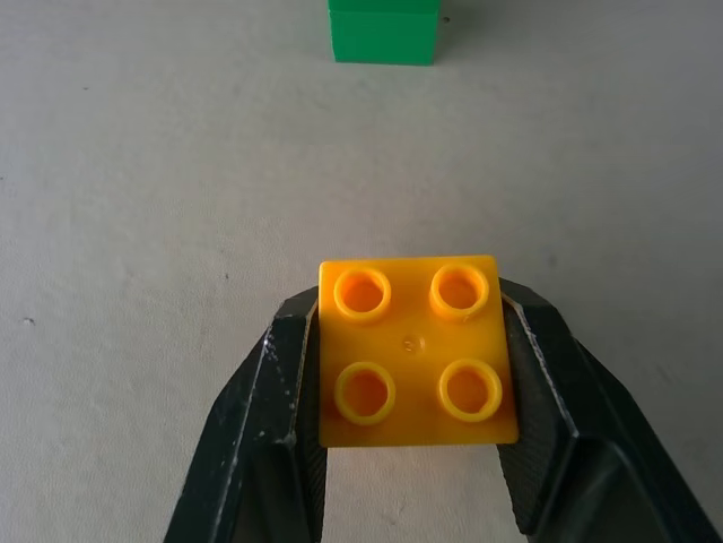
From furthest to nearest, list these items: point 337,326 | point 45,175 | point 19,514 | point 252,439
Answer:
point 45,175 > point 19,514 > point 337,326 > point 252,439

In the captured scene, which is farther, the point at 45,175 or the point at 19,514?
the point at 45,175

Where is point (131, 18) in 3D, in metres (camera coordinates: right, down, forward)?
(-0.081, -0.090, 0.155)

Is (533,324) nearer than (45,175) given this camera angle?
Yes

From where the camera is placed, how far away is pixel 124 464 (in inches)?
4.15

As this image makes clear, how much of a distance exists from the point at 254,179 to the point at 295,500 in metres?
0.09

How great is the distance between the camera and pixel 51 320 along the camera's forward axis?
4.66 inches

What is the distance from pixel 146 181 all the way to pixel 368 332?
92 millimetres

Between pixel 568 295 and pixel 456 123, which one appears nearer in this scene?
pixel 568 295

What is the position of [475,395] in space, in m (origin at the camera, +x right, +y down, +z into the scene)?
(0.019, 0.021, 0.075)

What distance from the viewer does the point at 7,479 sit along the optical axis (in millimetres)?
105

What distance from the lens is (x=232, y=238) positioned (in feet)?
0.41

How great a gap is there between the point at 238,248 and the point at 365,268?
0.178 feet

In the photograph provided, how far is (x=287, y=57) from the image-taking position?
0.15 metres

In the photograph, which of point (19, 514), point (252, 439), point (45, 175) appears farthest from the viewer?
point (45, 175)

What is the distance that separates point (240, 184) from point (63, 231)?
0.05 metres

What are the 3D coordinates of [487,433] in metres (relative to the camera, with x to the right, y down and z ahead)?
(0.021, 0.027, 0.073)

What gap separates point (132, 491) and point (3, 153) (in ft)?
0.37

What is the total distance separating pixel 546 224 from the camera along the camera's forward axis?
0.406 feet

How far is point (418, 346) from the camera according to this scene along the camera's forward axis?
0.08m

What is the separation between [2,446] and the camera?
107mm

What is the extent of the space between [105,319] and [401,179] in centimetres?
9.1

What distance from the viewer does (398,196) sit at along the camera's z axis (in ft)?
0.42
